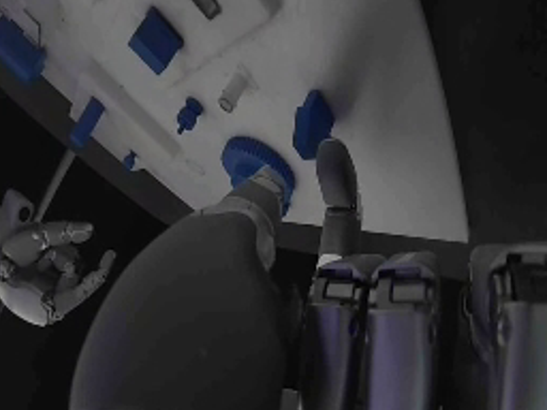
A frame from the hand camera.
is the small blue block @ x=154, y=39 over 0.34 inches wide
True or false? true
